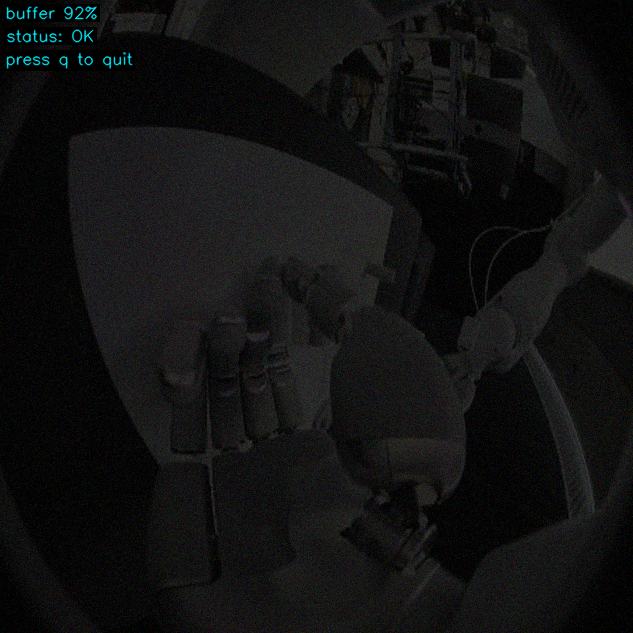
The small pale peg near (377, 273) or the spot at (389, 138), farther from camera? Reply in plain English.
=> The more distant is the spot at (389, 138).
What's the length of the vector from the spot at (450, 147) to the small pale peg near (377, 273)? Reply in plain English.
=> roughly 1.003 meters
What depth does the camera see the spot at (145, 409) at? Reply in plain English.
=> Roughly 0.082 meters.
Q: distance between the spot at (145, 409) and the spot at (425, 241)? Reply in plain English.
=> About 1.940 meters apart.
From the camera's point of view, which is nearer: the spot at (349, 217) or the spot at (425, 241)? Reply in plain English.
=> Closer: the spot at (349, 217)
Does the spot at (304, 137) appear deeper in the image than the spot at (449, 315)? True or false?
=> false
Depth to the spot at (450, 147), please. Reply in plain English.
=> It's 0.691 meters away.
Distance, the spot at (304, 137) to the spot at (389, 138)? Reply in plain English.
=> Estimated: 1.106 meters.
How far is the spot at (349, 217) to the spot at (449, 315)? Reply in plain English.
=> approx 2.936 meters
